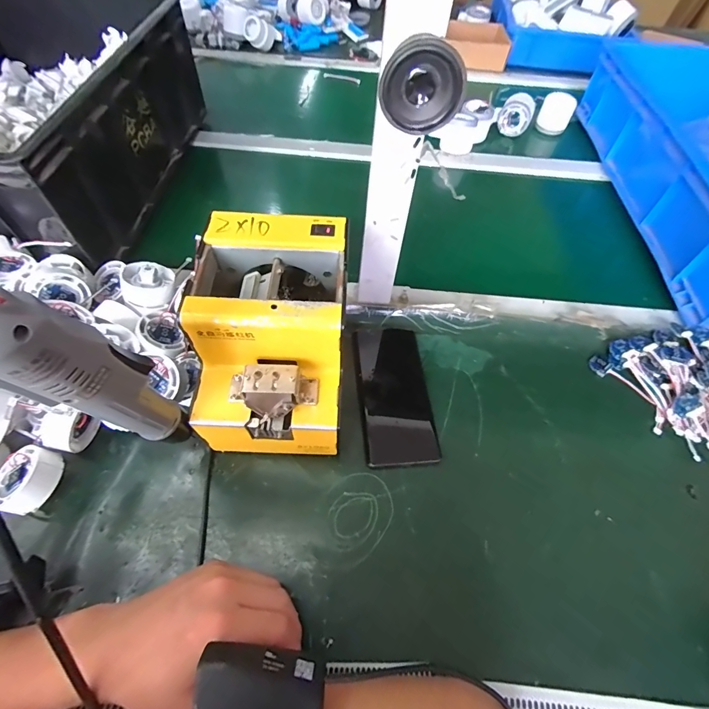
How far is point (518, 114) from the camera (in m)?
0.694
